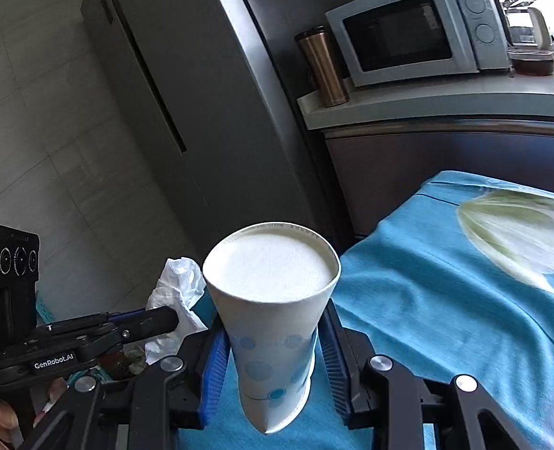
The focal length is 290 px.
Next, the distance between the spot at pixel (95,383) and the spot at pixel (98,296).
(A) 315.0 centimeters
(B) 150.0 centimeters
B
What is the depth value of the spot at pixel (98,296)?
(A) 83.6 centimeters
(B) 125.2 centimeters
B
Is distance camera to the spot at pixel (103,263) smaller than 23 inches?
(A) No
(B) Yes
A
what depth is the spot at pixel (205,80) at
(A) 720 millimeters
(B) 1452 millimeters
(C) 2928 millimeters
A
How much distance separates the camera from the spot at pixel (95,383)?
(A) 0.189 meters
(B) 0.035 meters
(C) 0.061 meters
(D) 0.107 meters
C
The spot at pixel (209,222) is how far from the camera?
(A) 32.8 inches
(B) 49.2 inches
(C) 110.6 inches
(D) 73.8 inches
B
